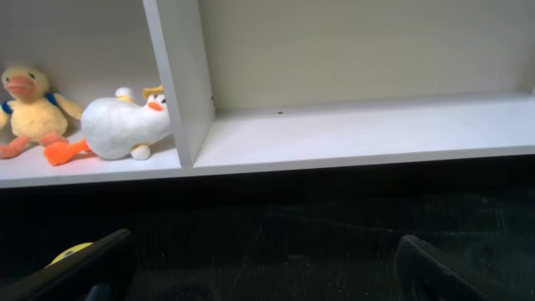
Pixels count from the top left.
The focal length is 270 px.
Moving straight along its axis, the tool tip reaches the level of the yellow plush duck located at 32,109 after 28.3 cm.
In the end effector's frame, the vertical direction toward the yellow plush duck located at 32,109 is down.
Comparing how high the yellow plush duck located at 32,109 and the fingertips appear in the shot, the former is higher.
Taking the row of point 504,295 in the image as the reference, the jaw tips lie above it.
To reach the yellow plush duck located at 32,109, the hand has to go left.
